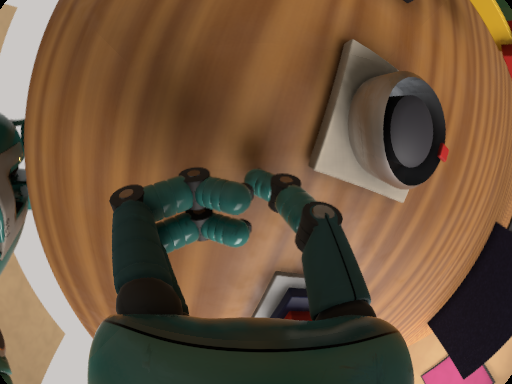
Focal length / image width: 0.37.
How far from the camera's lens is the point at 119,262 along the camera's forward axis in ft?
0.137

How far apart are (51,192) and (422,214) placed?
0.456m

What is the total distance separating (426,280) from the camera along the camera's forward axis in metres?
0.235

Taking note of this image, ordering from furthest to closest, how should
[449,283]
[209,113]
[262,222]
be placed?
1. [449,283]
2. [262,222]
3. [209,113]

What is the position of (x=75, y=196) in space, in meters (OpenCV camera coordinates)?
(-0.191, 0.005, 0.136)

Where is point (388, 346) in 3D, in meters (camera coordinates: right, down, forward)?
(0.029, 0.034, 0.024)

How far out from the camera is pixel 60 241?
6.05 inches

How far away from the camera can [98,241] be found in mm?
155

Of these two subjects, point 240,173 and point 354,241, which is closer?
point 240,173

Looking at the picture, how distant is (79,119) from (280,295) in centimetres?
26.9

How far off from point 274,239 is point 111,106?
0.183 metres

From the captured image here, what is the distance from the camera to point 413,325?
1.098 feet

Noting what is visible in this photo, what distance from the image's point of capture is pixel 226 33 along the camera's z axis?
0.338 feet

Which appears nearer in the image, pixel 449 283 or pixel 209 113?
pixel 209 113

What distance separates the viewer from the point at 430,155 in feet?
0.353

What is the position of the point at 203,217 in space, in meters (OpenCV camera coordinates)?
(-0.028, 0.013, 0.097)

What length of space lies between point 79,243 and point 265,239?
227 millimetres

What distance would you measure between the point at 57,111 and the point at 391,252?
1.355 feet

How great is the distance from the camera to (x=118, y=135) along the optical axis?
122 mm

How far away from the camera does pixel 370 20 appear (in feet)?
0.320

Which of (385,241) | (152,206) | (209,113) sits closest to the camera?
(152,206)

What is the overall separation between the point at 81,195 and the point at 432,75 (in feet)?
1.299

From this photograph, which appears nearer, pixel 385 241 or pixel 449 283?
pixel 385 241
